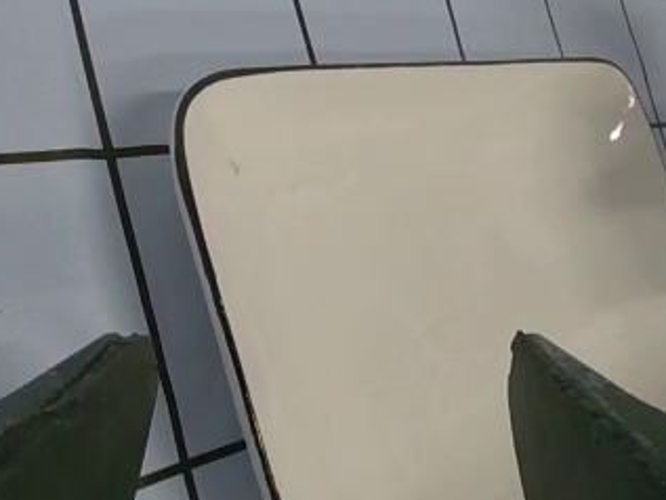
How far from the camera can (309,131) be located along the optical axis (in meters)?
0.244

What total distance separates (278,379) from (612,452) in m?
0.139

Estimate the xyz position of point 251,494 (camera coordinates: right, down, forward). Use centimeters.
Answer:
(-2.2, 6.5, 21.7)

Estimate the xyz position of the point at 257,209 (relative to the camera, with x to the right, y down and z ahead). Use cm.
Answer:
(-2.1, -1.1, 22.5)

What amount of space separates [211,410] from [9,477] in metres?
0.131

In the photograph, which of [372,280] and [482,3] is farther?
[482,3]

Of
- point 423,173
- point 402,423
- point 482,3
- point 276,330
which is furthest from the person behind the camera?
point 482,3

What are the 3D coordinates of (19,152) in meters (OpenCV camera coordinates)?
(-0.075, -0.023, 0.197)

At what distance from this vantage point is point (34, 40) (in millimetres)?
206

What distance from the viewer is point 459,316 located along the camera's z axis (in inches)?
11.04

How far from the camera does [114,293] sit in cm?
20.4

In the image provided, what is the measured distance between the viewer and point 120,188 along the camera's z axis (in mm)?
213

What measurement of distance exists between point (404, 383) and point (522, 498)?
6.0 cm

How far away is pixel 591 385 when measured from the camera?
11.4cm

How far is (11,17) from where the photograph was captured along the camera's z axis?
20.2cm

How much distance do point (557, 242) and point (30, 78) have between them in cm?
21.6

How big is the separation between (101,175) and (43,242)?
25mm

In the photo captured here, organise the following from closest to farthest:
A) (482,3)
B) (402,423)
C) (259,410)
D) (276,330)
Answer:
(259,410) → (276,330) → (402,423) → (482,3)

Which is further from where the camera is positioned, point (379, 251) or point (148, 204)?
point (379, 251)

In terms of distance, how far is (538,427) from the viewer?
12.8cm

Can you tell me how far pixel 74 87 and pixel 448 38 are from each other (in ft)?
0.546

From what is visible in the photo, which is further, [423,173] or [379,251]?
[423,173]

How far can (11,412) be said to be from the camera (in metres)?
0.102
